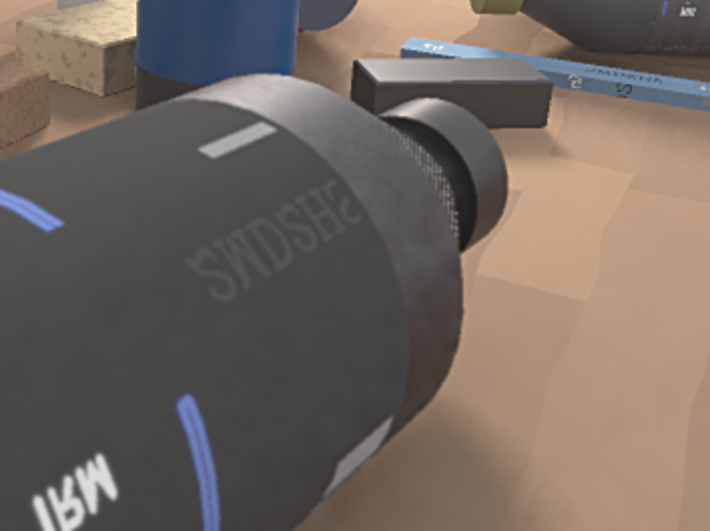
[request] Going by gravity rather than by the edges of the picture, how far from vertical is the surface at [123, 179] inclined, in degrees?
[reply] 79
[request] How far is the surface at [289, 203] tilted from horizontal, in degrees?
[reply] 34
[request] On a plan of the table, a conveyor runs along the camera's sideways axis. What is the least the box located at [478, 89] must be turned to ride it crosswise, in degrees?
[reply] 71
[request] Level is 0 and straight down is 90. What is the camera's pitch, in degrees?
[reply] 26
